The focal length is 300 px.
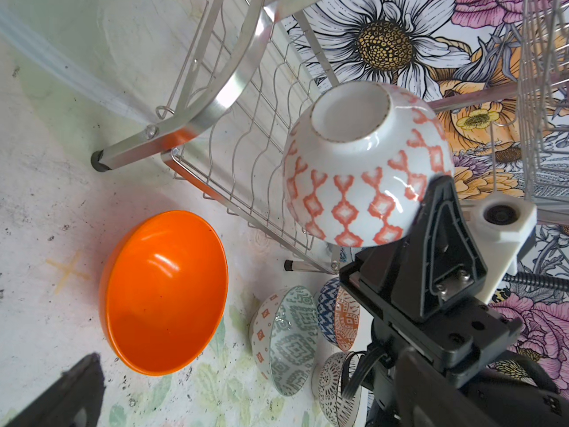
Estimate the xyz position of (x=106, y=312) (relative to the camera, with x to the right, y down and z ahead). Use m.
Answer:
(-0.111, 0.057, 0.176)

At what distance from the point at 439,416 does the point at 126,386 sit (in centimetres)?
25.5

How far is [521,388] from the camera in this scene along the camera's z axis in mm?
239

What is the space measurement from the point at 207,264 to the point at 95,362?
18.6 cm

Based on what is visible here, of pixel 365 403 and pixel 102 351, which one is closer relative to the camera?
pixel 102 351

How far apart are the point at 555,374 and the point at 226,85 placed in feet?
3.001

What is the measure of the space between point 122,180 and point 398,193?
8.46 inches

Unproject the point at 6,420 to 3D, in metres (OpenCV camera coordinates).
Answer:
(-0.176, 0.123, 0.175)

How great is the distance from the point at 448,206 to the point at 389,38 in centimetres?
41.8

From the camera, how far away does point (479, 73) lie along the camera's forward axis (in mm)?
540

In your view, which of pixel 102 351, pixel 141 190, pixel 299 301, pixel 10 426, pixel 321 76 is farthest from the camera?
pixel 321 76

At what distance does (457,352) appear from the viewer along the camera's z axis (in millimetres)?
181

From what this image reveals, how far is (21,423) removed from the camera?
0.062 meters

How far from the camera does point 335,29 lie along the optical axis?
0.500 m

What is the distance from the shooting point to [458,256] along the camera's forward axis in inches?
8.31

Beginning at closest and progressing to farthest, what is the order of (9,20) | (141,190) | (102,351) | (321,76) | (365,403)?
1. (9,20)
2. (102,351)
3. (141,190)
4. (321,76)
5. (365,403)

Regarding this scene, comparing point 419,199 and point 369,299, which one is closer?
point 419,199

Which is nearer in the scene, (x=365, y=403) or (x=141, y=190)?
(x=141, y=190)

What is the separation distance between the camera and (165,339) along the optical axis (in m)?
0.247

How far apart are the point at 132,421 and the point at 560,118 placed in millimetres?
792

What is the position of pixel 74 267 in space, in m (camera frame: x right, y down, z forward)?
(-0.158, 0.038, 0.209)

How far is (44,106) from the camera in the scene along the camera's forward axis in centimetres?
19.2

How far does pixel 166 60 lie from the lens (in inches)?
11.13
